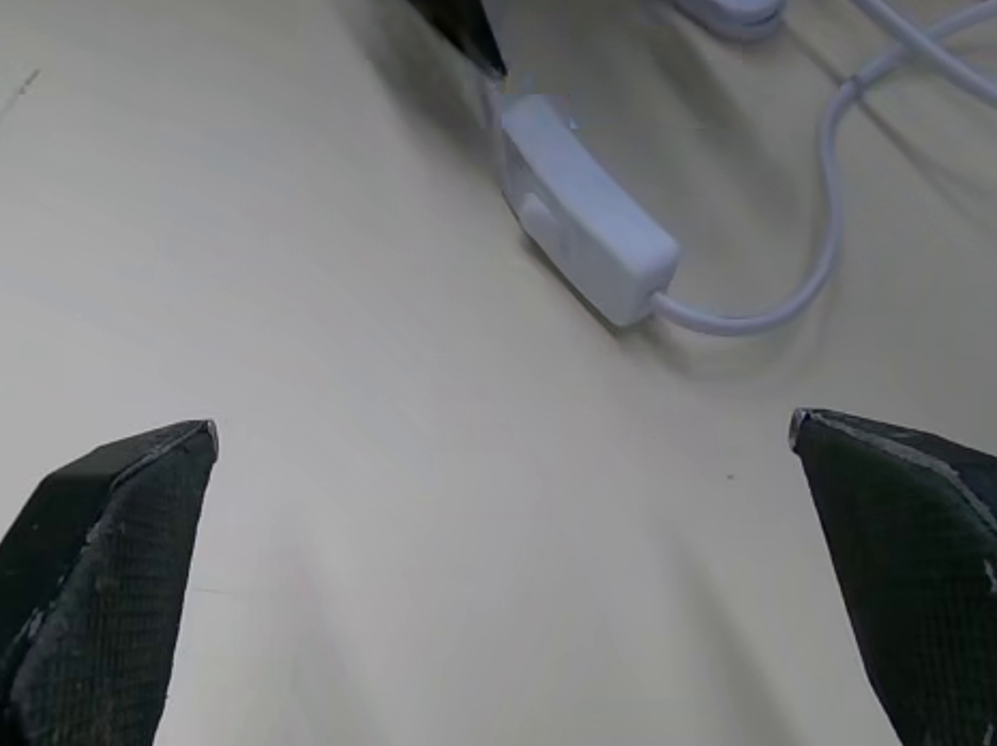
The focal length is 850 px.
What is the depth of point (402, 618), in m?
0.171
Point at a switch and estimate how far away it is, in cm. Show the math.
Position in the image: (588, 239)
Edges: (527, 237), (605, 171)
Size in pixels = sqrt((605 - 527)^2 + (237 - 171)^2) = 102 px
True size ≈ 2.4 cm
Depth = focal length * true size / size in pixels = 850 * 2.4 / 102 = 20.0 cm
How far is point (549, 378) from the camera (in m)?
0.198
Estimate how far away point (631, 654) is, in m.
0.172
